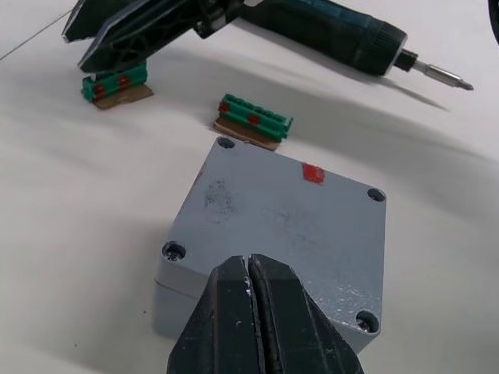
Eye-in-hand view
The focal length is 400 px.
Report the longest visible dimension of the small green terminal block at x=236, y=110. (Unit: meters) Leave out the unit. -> 0.047
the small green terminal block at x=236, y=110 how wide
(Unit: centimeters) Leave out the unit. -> 1.5
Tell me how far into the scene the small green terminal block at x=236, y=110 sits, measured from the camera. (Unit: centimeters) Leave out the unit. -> 25.0
